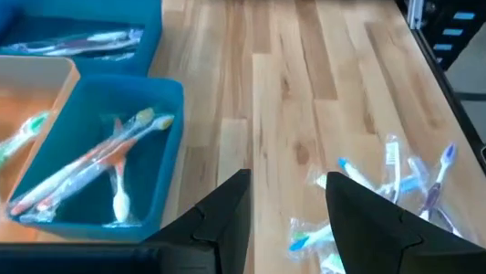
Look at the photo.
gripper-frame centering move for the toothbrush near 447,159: 23.8 cm to the right, 10.8 cm down
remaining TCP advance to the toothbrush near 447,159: 26.8 cm
